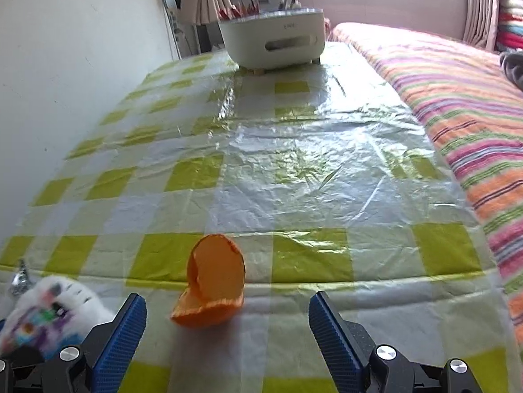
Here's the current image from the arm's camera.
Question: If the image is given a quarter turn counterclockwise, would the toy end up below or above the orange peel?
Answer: below

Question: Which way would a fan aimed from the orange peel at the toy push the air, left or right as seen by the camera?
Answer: left

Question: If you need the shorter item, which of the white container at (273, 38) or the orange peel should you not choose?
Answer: the white container

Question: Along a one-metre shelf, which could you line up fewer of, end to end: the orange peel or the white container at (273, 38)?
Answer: the white container

